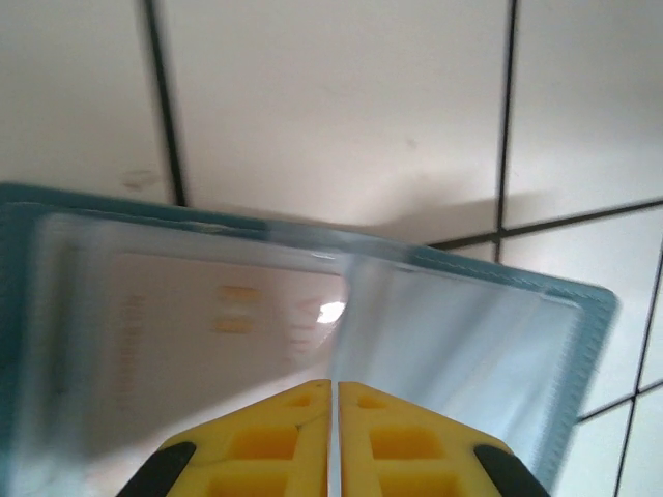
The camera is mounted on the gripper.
Q: Range to the spot at pixel (214,408)? Measure in mm. No need to be exact.
A: 99 mm.
Q: The spot at pixel (61,101) or the spot at pixel (320,104), farther from camera?
A: The more distant is the spot at pixel (320,104).
Q: how far between the spot at pixel (214,408) and the spot at pixel (267,227)
Measure in mm. No need to be exact.
A: I'd say 46 mm.
Q: depth from camera for the spot at pixel (156,86)
Measure in mm. No need to be exact.
A: It's about 88 mm away.
Q: The spot at pixel (654,114) — depth? Measure in mm. No need to be exact.
A: Estimated at 156 mm.
